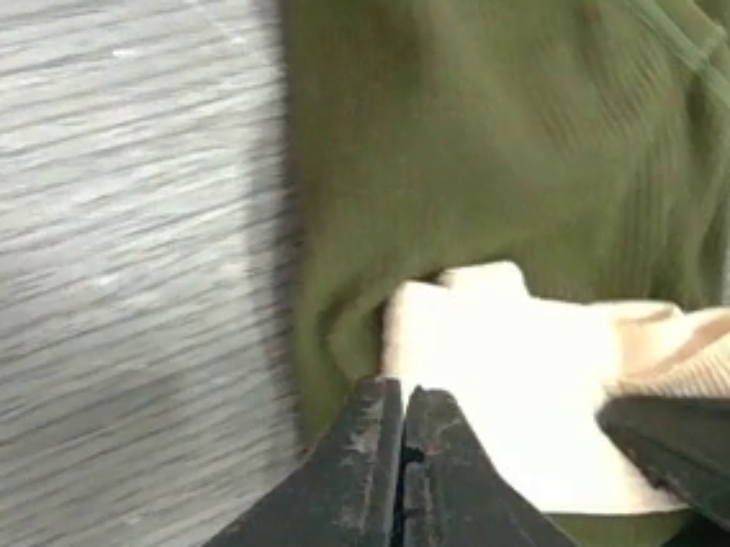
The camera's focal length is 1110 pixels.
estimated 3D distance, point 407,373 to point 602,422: 4.0 cm
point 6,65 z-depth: 16.9 cm
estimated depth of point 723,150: 22.2 cm
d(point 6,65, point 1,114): 0.7 cm
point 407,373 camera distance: 18.7 cm
